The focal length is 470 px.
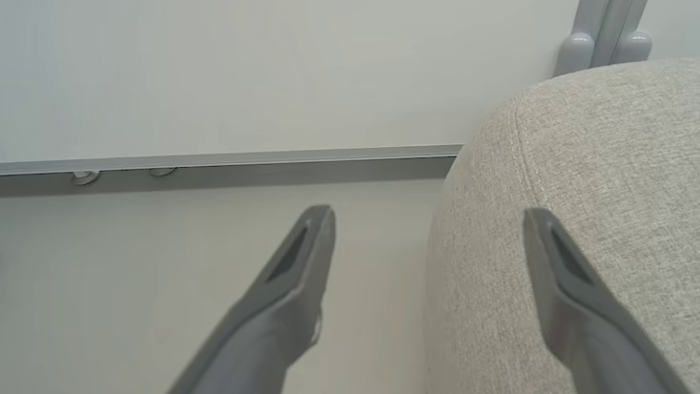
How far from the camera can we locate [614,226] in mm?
177

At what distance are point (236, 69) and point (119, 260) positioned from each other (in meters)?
0.286

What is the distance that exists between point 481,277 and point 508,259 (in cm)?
1.9

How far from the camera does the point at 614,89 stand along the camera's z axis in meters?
0.238

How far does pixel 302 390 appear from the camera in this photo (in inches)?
19.16

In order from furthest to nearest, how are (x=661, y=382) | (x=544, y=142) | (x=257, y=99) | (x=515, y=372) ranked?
(x=257, y=99) > (x=544, y=142) > (x=515, y=372) > (x=661, y=382)

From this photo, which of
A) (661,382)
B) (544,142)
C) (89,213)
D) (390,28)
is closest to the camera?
(661,382)

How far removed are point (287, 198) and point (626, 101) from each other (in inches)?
19.98

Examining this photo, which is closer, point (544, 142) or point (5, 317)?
point (544, 142)

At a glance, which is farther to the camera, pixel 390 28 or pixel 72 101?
pixel 72 101

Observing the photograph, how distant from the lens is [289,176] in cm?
71.0

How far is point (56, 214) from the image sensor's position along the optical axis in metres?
0.693

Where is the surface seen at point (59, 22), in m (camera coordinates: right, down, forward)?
(-0.300, -0.182, 0.512)

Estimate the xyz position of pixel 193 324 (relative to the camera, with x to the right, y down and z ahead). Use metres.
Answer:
(-0.173, 0.142, 0.552)

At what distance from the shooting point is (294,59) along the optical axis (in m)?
0.537

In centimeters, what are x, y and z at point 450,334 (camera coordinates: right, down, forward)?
(5.3, 7.3, 24.6)

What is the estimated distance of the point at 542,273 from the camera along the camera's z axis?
8.8 centimetres

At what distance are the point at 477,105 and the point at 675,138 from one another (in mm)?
389

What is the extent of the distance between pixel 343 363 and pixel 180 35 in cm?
39.0

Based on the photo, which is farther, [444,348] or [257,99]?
[257,99]

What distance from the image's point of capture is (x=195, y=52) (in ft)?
1.752

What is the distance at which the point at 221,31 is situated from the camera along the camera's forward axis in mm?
515
